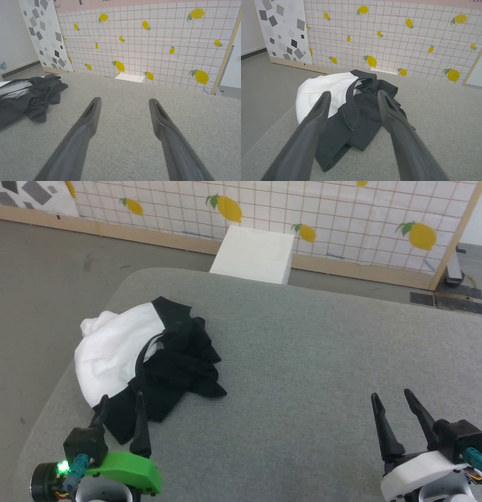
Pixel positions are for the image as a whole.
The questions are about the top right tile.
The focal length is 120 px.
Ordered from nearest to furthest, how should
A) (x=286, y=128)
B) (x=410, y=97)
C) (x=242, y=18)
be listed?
(x=286, y=128), (x=410, y=97), (x=242, y=18)

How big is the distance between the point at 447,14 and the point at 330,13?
2.504 ft

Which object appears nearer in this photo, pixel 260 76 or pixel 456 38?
pixel 456 38

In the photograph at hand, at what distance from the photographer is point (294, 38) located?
1046mm

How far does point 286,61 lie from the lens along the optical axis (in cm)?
122.0

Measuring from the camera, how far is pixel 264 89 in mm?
943

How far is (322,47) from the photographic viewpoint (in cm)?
104.2

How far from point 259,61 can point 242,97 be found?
693 millimetres

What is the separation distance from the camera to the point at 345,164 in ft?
0.672

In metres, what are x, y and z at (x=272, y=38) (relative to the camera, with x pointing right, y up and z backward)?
(-0.876, 0.511, -1.100)

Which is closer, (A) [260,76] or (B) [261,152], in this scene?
(B) [261,152]

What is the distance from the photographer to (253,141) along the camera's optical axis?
58.8cm

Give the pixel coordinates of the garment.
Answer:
[339,100]

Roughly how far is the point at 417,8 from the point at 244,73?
160.0 centimetres

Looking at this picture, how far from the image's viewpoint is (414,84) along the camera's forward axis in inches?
16.94

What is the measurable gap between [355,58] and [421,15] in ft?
1.754

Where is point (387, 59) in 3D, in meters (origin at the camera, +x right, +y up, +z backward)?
(0.194, 0.241, -0.973)

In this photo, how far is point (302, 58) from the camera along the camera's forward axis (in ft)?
3.787
